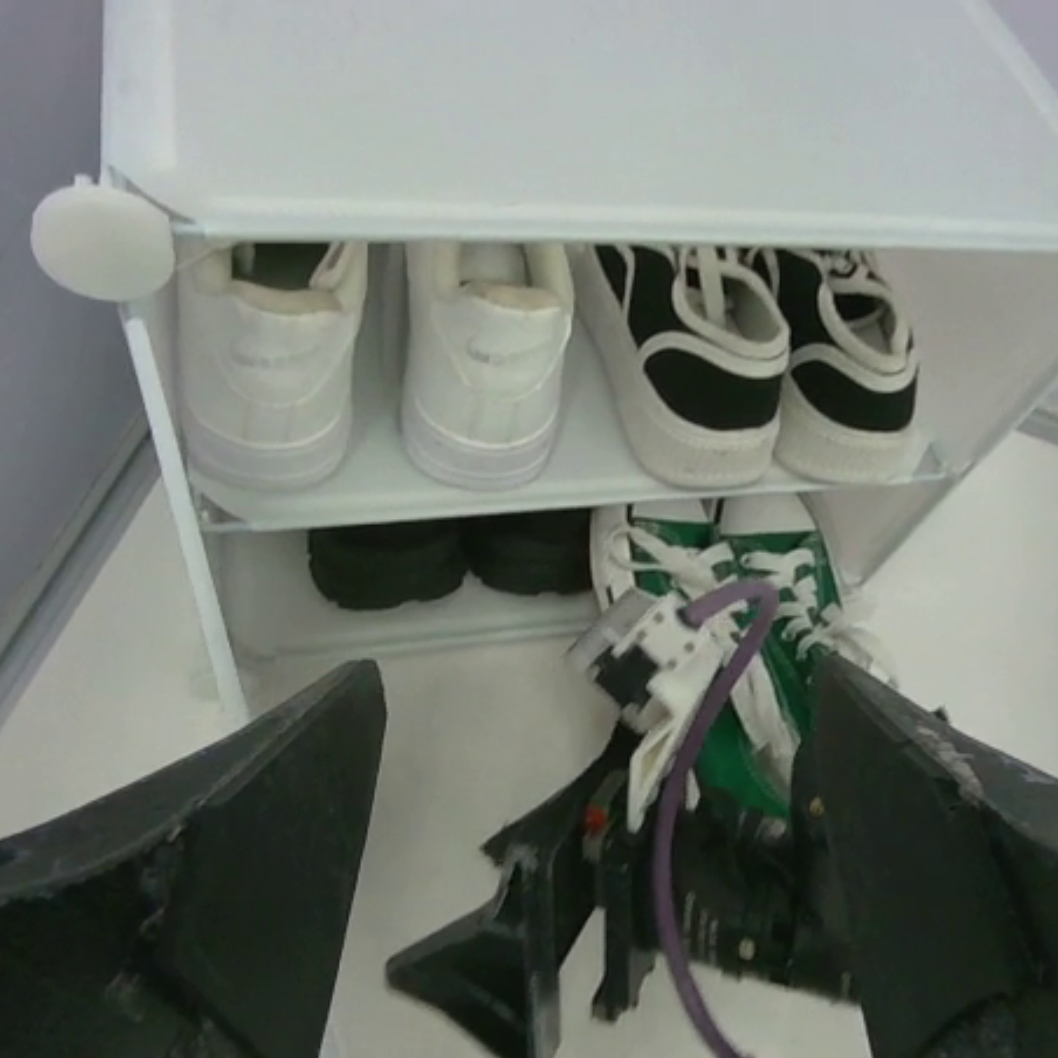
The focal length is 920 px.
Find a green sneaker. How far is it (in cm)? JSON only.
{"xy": [663, 548], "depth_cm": 51.2}
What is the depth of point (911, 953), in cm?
10.1
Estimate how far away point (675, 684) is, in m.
0.315
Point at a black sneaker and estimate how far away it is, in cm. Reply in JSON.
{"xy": [689, 328], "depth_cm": 43.6}
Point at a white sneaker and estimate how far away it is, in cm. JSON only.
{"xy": [490, 305], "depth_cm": 35.9}
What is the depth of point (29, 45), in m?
0.425
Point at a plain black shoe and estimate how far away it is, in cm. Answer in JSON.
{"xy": [532, 551], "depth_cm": 53.8}
